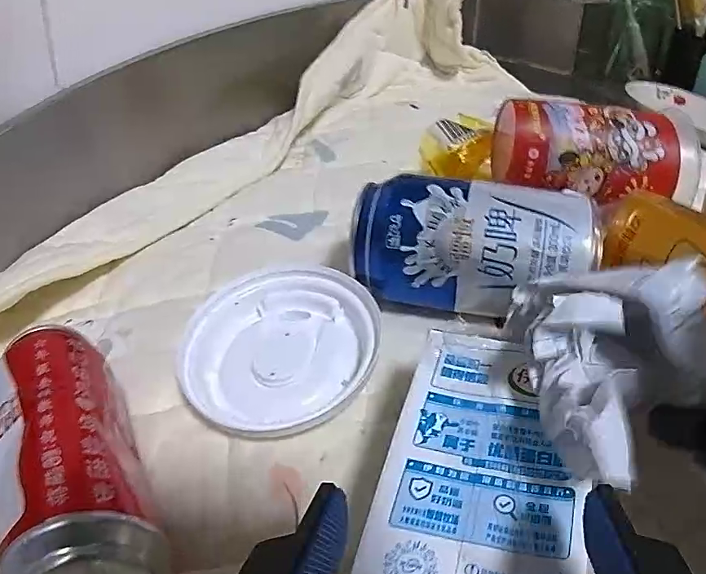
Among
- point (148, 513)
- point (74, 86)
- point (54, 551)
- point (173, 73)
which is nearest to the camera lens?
point (54, 551)

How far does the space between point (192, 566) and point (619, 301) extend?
0.575ft

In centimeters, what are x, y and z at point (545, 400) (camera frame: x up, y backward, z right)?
(-3.3, -13.8, 5.6)

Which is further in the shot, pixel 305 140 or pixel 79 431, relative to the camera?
pixel 305 140

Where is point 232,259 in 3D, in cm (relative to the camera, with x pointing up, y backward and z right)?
(1.8, -30.5, -7.4)

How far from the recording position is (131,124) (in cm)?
34.4

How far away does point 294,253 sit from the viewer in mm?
304

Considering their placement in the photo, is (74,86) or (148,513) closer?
(148,513)

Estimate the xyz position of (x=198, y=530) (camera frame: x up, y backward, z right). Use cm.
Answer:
(-8.9, -17.1, -6.4)

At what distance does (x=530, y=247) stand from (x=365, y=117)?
314mm

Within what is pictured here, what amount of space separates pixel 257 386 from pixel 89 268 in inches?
6.11

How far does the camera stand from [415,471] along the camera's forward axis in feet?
0.46

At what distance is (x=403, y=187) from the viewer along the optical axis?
229mm

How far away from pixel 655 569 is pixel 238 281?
0.23 m

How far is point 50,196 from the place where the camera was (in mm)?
306

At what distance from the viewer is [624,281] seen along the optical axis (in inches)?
5.54

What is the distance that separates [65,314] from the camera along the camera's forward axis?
0.28 m

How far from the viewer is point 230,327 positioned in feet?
0.81

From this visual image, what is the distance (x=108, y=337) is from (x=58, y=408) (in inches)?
4.72

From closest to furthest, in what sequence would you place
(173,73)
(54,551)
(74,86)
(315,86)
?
(54,551)
(74,86)
(173,73)
(315,86)

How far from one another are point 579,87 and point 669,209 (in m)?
0.49

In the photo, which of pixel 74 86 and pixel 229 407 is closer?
pixel 229 407

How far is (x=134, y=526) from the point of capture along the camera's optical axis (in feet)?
0.42
